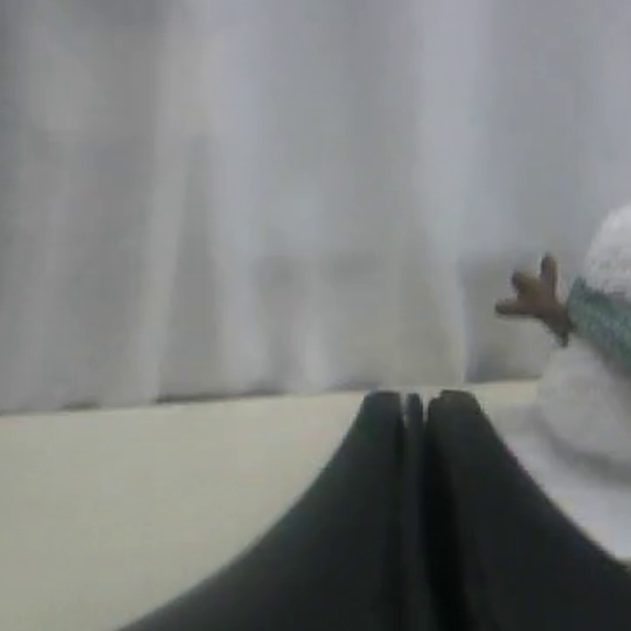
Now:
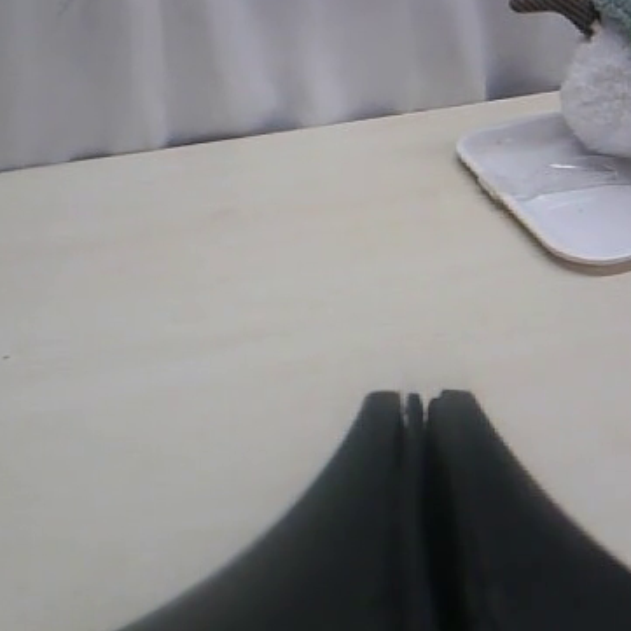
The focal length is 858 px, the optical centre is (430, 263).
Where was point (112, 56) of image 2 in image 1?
[121, 317]
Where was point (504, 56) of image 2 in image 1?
[484, 346]
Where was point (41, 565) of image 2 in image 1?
out of view
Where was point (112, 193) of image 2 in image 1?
[94, 448]
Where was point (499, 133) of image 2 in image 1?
hidden
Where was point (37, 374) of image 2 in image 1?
out of view
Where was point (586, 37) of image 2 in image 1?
[562, 344]
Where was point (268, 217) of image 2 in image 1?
[245, 488]
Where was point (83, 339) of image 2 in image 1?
[40, 608]
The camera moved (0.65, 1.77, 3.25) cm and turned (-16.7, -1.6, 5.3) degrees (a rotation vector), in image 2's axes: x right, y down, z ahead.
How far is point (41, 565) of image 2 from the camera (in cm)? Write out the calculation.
In image 1: out of view, so can't triangulate
Depth: about 34.2 cm
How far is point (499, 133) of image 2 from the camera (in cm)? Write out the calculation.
In image 1: hidden, so can't triangulate
Depth: about 63.6 cm
